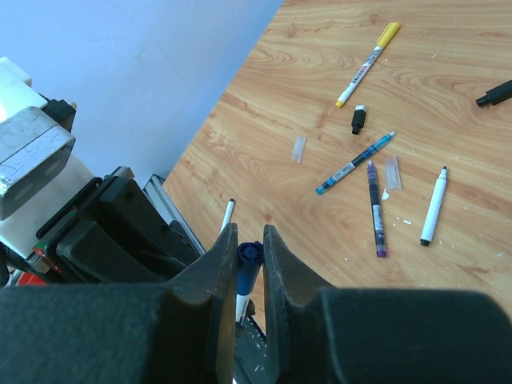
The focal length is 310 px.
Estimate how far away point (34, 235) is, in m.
0.161
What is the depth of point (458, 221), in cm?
29.8
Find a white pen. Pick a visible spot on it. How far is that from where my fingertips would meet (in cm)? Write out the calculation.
Where the fingertips would meet: at (240, 231), depth ≈ 14.9 cm
White pen: at (427, 234), depth ≈ 30.3 cm
Ahead = object depth − fingertip depth = 30.3 − 14.9 = 15.4 cm
Right of the fingertips ≈ 17.7 cm
Down from the fingertips ≈ 2.4 cm
Straight-line distance = √(ahead² + right² + down²) = √(15.4² + 17.7² + 2.4²) = 23.6 cm
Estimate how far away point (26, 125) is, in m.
0.133
